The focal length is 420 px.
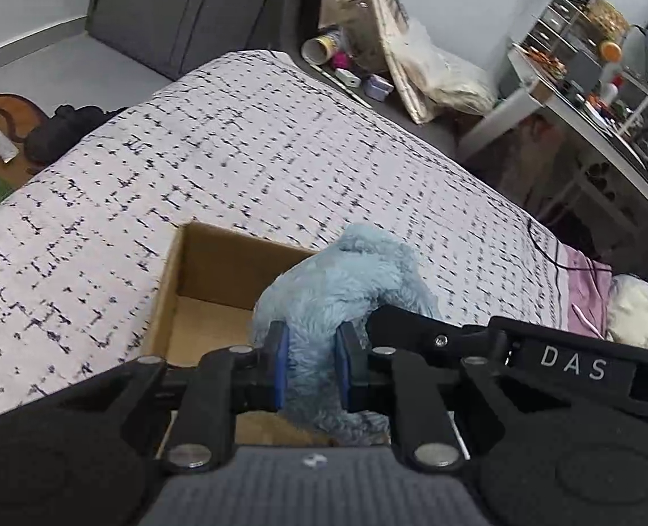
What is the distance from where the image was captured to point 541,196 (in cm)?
102.7

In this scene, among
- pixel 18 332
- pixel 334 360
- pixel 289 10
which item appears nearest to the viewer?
pixel 334 360

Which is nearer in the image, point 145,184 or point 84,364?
point 84,364

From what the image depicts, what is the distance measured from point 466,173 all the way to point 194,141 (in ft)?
1.519

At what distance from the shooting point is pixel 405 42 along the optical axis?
810 mm

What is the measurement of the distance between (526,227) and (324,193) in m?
0.401

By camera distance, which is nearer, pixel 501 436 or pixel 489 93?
pixel 501 436

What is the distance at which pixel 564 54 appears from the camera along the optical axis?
799 millimetres

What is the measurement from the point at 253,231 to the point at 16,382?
272mm

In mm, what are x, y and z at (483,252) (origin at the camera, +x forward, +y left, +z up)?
(586, -233, 13)

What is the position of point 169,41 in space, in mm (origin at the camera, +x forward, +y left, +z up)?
(1228, 527, 749)

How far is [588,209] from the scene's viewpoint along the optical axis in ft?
3.617

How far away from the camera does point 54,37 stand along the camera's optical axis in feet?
3.668

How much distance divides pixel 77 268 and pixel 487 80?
3.004ft

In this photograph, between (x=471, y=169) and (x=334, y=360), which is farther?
(x=471, y=169)

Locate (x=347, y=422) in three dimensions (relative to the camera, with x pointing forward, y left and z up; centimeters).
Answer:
(15.2, -0.9, -6.0)

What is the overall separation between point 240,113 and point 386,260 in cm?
44.1

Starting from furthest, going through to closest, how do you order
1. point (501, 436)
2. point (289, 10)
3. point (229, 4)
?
point (229, 4) → point (289, 10) → point (501, 436)

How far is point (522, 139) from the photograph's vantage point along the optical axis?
0.967m

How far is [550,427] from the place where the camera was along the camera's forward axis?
0.064 m

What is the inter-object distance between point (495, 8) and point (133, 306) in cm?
108.4

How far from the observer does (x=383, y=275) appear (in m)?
0.165

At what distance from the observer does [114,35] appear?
1260 mm
